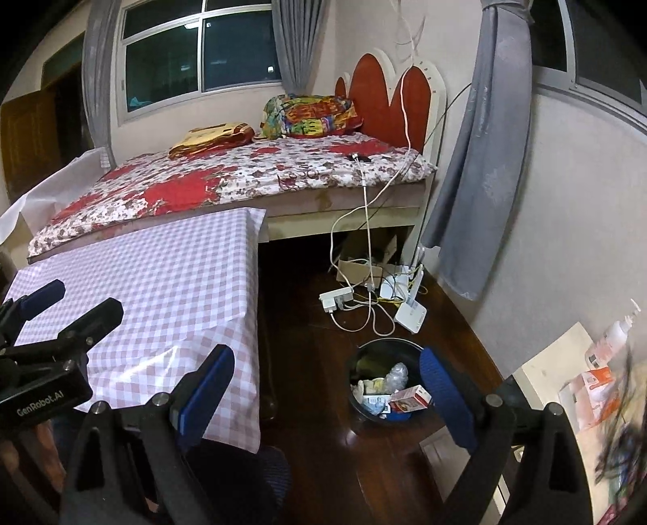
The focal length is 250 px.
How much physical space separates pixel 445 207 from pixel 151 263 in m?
0.848

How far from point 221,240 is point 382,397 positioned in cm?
58.4

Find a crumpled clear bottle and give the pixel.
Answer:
(398, 373)

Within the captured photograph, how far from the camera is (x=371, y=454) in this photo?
1.884ft

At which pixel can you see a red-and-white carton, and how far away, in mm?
[411, 397], 496 mm

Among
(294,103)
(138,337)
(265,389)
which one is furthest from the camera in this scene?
(294,103)

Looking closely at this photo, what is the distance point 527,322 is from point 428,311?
1.522 feet

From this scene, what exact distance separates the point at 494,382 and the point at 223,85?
9.207 feet

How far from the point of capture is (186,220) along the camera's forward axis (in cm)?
68.8

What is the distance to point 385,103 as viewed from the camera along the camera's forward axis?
40.51 inches

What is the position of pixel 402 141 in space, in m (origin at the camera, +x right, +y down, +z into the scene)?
(0.348, -0.619, 0.974)

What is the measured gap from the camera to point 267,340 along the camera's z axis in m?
0.777

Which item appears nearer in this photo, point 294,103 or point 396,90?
point 396,90

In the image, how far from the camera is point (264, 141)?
126.4cm

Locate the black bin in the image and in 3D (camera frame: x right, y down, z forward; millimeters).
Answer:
(366, 351), at (101, 191, 613)

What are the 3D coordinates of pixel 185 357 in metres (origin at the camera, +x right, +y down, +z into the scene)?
(-0.195, 0.111, 0.291)

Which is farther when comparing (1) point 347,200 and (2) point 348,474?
(1) point 347,200

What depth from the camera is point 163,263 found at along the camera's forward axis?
0.524 m

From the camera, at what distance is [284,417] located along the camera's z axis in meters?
0.657

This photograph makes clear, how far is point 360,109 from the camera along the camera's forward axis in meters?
1.300

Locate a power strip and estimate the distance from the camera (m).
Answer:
(335, 301), 0.982 m
